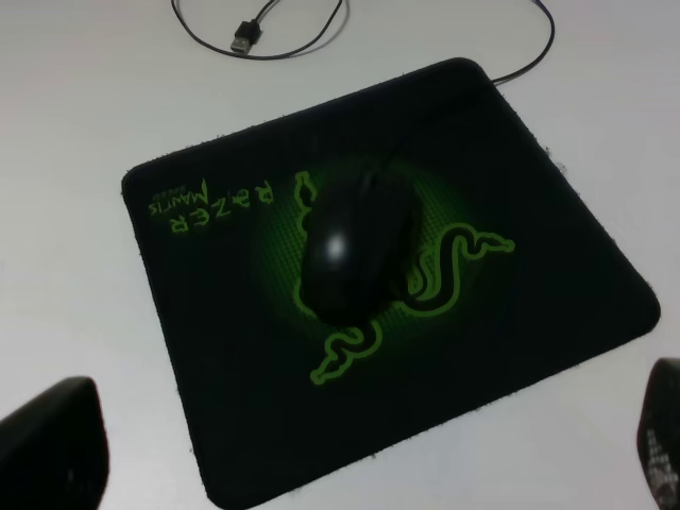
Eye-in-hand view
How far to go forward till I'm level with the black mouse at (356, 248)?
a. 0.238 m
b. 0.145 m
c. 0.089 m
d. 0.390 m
a
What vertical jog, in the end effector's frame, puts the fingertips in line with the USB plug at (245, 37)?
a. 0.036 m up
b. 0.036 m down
a
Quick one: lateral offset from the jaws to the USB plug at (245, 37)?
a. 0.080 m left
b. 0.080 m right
a
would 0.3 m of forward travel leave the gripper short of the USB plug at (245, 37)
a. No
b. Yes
b
